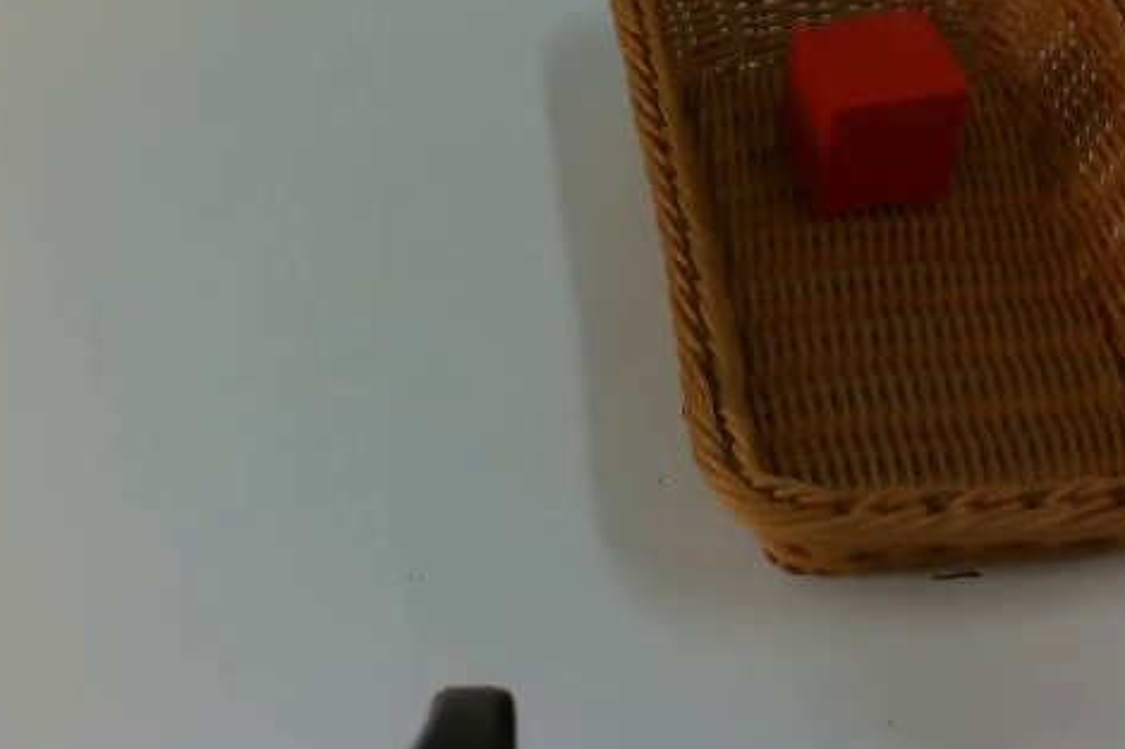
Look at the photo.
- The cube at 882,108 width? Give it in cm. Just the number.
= 6.4
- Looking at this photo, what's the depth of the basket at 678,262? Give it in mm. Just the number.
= 452
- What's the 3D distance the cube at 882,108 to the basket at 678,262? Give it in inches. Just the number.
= 3.9
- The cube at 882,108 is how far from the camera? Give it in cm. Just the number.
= 49.4
